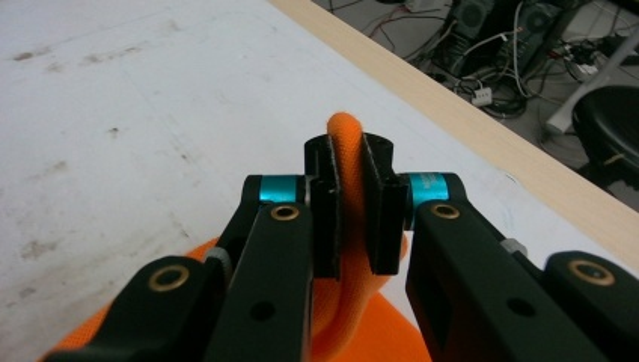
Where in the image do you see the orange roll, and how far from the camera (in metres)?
(347, 174), 0.105 metres

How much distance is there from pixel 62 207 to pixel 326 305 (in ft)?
0.795

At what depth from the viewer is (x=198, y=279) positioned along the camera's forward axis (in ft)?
0.197

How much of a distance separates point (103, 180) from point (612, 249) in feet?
1.369

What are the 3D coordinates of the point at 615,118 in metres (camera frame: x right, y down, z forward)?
(0.628, -0.134, 0.686)

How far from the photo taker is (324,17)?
1.449 feet

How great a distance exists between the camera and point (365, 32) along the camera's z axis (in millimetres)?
1659

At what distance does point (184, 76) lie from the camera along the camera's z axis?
1.130 ft

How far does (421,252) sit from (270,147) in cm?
22.9

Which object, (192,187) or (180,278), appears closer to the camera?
(180,278)

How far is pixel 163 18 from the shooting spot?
0.406m

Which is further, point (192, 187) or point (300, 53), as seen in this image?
point (300, 53)

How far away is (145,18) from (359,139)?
0.416 metres

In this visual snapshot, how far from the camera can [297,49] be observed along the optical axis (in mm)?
380

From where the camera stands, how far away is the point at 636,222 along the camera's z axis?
0.287 metres

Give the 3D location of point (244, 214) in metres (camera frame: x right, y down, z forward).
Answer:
(-0.020, 0.009, 0.088)

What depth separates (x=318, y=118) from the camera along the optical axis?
0.314 m

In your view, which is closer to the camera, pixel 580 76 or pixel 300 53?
pixel 300 53
